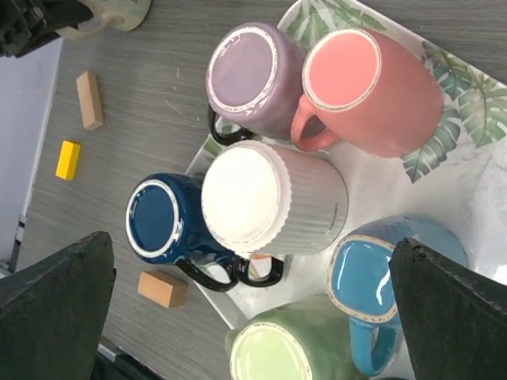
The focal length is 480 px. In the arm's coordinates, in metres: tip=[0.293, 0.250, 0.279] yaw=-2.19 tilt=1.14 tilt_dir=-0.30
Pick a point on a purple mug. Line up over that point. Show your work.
Purple mug: at (255, 75)
Where the gripper would land: (447, 258)
Gap right in the image ≈ -0.114 m
Gap up in the image ≈ 0.142 m
Image right, in the arm's axes = (cos(yaw), sin(yaw)) = (cos(-2.19), sin(-2.19)) = (-0.580, -0.814)
Image up, in the arm's axes = (-sin(yaw), cos(yaw)) = (0.814, -0.580)
Move = gap right × image right + gap up × image up = -0.114 × (-0.580, -0.814) + 0.142 × (0.814, -0.580) = (0.182, 0.010) m
Goal = tip + move = (0.293, 0.250) + (0.182, 0.010) = (0.475, 0.260) m
Distance to move = √(0.182² + 0.010²) = 0.182 m
Lined up to begin with (within 0.02 m)? 0.182 ≥ 0.02, so no
